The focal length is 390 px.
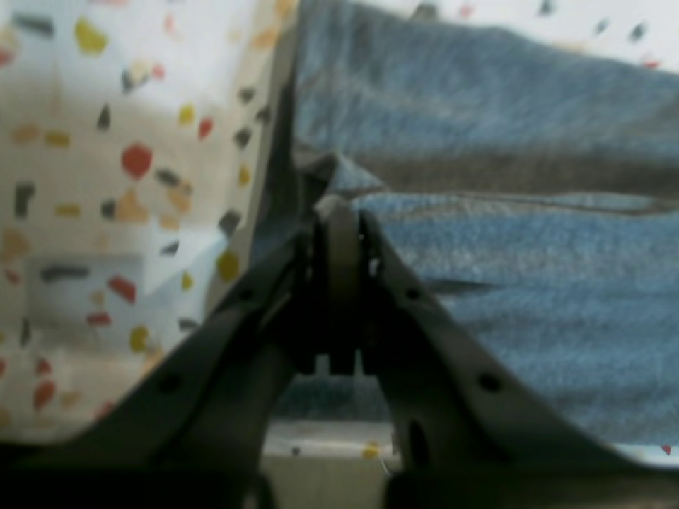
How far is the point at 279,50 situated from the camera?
0.550 ft

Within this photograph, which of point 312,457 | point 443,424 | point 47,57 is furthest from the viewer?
point 312,457

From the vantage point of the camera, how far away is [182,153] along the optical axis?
16.9 centimetres

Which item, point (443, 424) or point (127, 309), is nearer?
point (443, 424)

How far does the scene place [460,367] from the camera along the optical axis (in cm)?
6.6

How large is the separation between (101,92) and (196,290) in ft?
0.308

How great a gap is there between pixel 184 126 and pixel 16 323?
11.7 cm

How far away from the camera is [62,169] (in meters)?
0.162

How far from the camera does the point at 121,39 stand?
157 millimetres

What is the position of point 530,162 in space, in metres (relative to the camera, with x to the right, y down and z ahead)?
(0.090, -0.044, 0.184)

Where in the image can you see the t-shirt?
(545, 298)

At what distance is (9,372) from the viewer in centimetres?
16.8

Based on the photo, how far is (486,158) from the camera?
0.181m

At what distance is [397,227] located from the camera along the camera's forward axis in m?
0.169

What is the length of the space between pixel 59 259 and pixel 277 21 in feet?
0.468

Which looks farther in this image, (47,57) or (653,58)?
(653,58)

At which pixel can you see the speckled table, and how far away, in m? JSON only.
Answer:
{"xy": [50, 213], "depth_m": 0.165}

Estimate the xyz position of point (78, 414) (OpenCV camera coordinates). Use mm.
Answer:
(-118, 73, 170)

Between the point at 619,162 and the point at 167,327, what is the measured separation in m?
0.233
